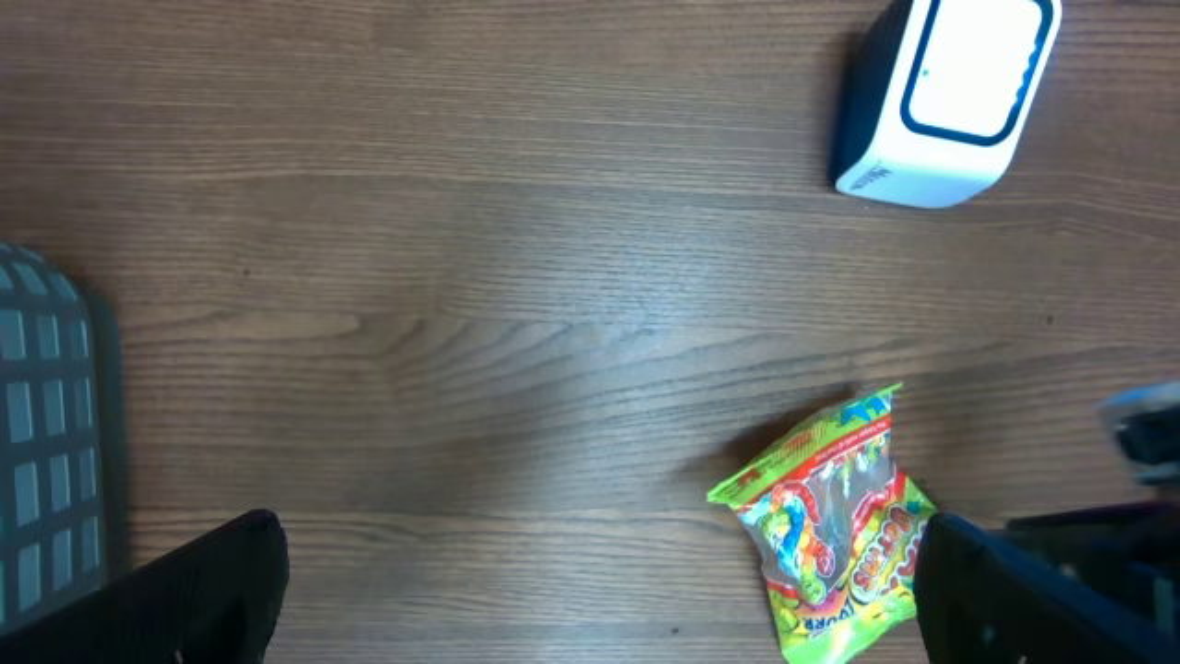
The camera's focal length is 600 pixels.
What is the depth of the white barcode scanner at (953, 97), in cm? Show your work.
Real size ≈ 10.6 cm
Edge pixels: (850, 76), (1025, 112)
Size in pixels = √((1025 − 850)² + (112 − 76)²) = 179 px
Depth = focal length × real size ÷ size in pixels = 600 × 10.6 ÷ 179 = 35.5 cm
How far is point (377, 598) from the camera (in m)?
0.370
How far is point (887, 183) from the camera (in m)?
0.384
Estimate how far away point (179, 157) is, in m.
0.366
